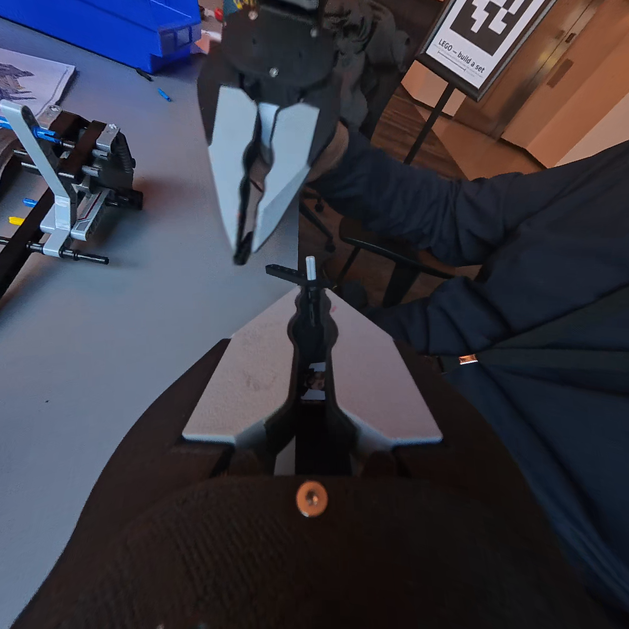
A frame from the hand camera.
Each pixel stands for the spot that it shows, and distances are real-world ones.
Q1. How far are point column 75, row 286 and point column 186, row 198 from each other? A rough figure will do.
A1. 5 inches

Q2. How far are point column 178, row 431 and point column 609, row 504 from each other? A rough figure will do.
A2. 11 inches

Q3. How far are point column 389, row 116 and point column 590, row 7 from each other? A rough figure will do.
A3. 141 inches

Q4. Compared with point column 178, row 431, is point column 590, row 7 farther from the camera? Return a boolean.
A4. true

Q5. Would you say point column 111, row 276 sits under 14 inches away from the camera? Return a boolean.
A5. true

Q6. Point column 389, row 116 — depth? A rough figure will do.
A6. 149 inches

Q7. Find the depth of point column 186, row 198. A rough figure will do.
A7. 10 inches

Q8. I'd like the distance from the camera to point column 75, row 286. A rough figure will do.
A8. 7 inches

